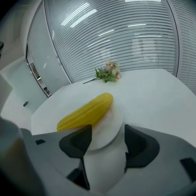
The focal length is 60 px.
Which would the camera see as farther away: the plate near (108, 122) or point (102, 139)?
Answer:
The plate near (108, 122)
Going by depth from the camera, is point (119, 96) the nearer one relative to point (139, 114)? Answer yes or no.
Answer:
No
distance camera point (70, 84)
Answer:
69.9 cm
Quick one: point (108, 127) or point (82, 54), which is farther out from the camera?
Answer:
Point (82, 54)
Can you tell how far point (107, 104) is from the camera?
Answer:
13.1 cm
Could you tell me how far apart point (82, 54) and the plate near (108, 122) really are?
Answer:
56.4 cm
